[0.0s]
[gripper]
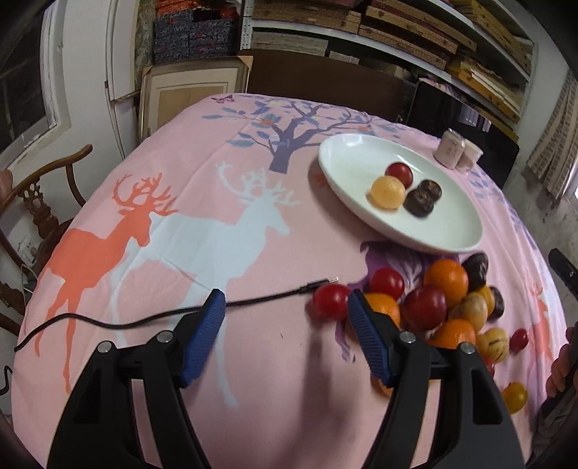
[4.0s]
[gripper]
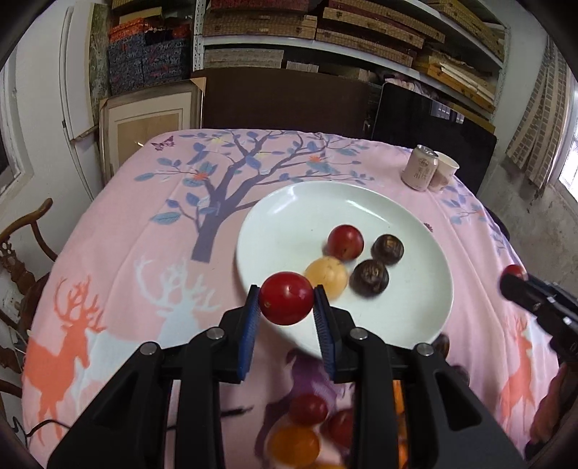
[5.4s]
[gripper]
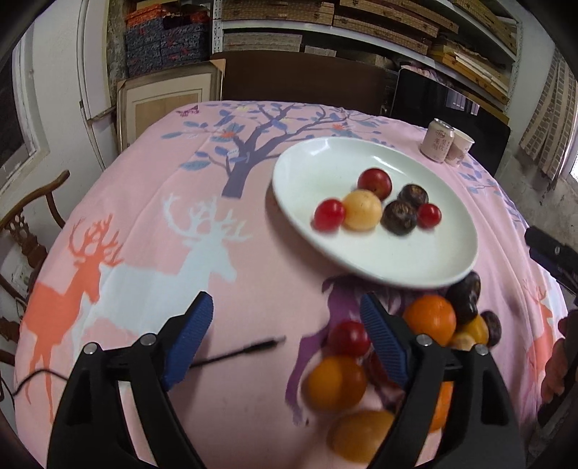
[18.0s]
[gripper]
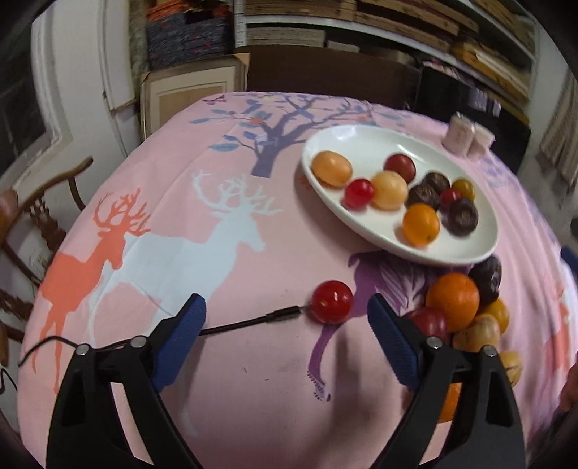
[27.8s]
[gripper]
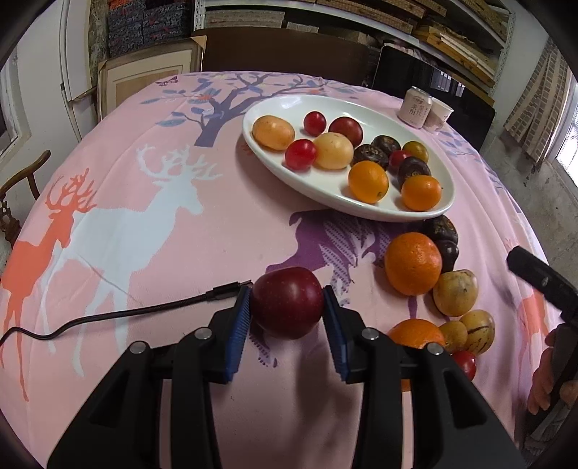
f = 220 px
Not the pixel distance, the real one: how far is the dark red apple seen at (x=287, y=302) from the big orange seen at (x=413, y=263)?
Around 0.088m

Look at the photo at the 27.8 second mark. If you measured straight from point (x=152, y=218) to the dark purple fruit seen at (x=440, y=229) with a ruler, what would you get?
Around 0.253m

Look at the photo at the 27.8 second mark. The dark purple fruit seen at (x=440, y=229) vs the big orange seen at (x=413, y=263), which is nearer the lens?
The big orange

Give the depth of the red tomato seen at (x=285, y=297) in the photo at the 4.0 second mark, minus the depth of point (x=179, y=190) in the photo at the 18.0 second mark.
-0.111m

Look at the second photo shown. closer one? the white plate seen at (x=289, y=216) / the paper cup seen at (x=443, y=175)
The white plate

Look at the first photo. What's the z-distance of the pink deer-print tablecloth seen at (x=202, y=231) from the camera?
Around 0.188m

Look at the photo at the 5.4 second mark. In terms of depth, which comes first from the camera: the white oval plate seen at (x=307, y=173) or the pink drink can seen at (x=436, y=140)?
The white oval plate

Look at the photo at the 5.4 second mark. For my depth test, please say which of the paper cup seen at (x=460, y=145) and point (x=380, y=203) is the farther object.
The paper cup seen at (x=460, y=145)

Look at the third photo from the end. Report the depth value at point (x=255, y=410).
Around 0.112m

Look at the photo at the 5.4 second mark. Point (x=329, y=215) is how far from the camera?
Around 0.193m

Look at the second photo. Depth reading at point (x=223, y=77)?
Around 0.824m

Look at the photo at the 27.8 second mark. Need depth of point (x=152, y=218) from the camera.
Around 0.155m

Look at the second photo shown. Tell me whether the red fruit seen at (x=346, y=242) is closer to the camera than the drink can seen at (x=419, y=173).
Yep

